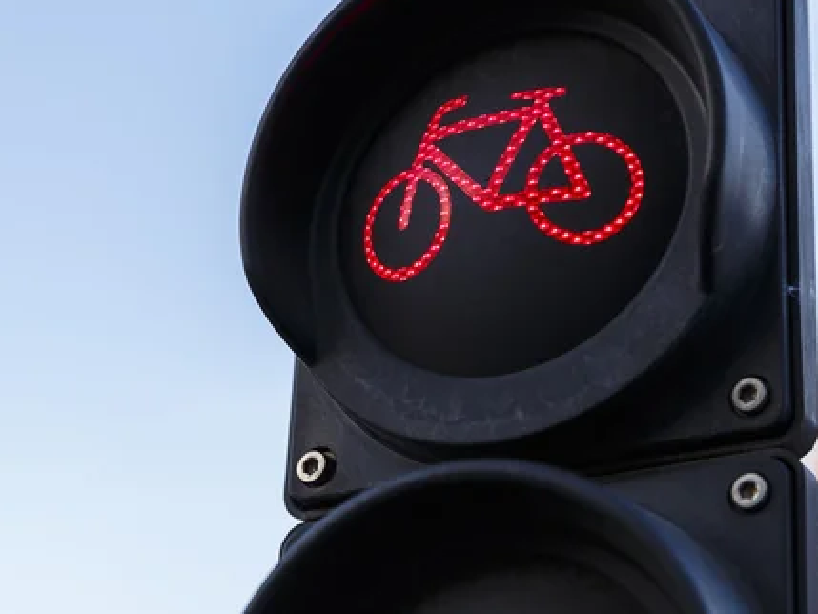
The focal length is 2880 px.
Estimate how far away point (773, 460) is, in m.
1.377
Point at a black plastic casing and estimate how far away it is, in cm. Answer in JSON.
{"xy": [721, 340], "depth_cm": 139.0}
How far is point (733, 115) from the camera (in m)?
1.369
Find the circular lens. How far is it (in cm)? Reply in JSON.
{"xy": [513, 204], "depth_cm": 144.7}
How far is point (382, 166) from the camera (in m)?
1.536
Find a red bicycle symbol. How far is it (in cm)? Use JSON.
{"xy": [489, 193], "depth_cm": 145.8}
